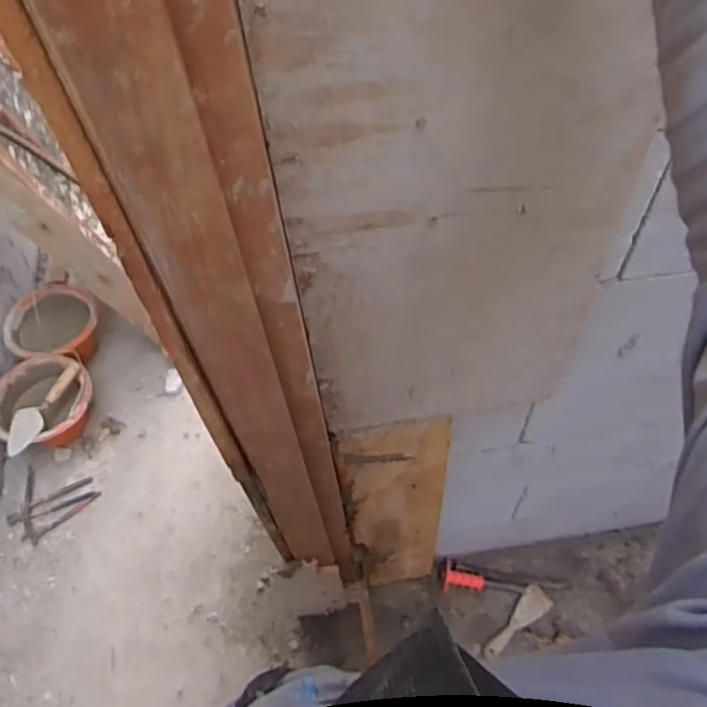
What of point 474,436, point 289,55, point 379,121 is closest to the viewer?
point 289,55

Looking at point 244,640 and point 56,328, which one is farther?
point 56,328

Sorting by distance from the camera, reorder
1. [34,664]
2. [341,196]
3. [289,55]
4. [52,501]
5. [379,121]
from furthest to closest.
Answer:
1. [52,501]
2. [34,664]
3. [341,196]
4. [379,121]
5. [289,55]

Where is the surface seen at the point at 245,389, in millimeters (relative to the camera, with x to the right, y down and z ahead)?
(-114, 38, 670)

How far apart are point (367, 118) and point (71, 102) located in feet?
0.657

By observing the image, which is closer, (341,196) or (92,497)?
(341,196)

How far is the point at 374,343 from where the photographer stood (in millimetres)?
709

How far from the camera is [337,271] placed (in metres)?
0.603

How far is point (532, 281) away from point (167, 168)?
384 mm

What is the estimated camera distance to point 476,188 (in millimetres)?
544

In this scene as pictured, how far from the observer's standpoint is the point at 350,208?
544 mm

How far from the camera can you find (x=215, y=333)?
0.582 m

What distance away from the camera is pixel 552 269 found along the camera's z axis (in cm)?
64.2

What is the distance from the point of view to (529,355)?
0.772m

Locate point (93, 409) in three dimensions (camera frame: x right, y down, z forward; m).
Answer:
(-0.748, 0.161, 1.841)

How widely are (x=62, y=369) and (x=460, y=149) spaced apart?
5.001 ft

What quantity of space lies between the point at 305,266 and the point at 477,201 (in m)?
0.165

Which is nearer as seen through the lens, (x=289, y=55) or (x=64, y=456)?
(x=289, y=55)

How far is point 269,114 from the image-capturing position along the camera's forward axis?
0.456 m

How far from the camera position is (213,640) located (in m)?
1.485

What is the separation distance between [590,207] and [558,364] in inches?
10.76

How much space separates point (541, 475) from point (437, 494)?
24.8cm

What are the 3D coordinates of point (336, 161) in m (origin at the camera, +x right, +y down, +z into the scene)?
(-0.014, -0.151, 0.500)
